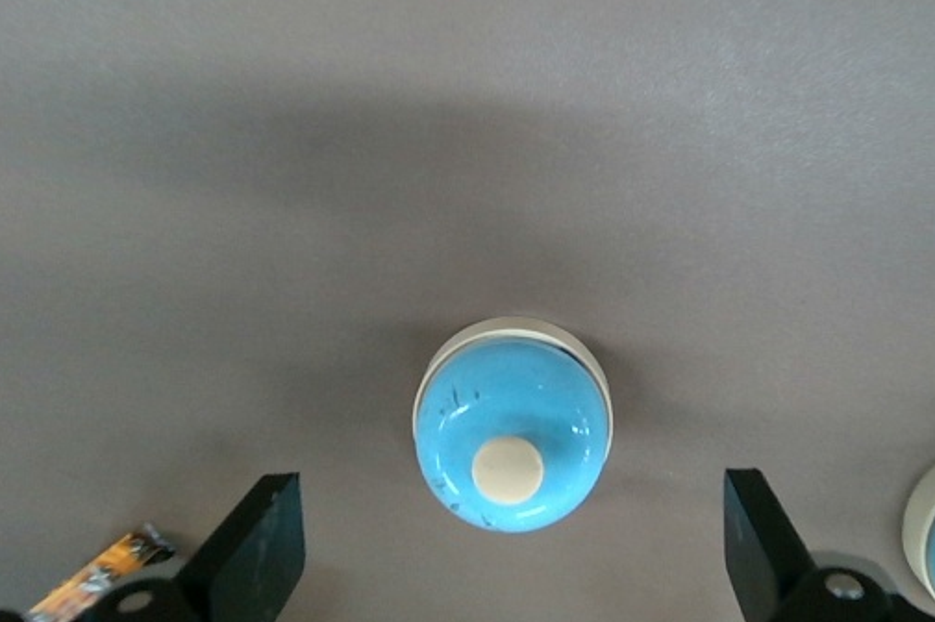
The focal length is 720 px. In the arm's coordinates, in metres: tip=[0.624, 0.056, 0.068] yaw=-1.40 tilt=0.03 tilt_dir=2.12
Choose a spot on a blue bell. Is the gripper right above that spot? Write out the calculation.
Blue bell: pixel (513, 424)
Where the gripper would land: (524, 415)
Offset right in the image: about -0.002 m
Offset up in the image: about -0.003 m
Image right, in the arm's axes = (cos(yaw), sin(yaw)) = (cos(-1.40), sin(-1.40)) = (0.170, -0.985)
Image up, in the arm's axes = (-sin(yaw), cos(yaw)) = (0.985, 0.170)
Move = offset right * image right + offset up * image up = -0.002 * (0.170, -0.985) + (-0.003) * (0.985, 0.170) = (-0.003, 0.001) m
New position = tip + move = (0.624, 0.056) + (-0.003, 0.001) = (0.621, 0.057) m
Distance to move = sqrt((-0.003)^2 + 0.001^2) = 0.003 m
Lined up (within 0.02 m)? 0.003 < 0.02, so yes
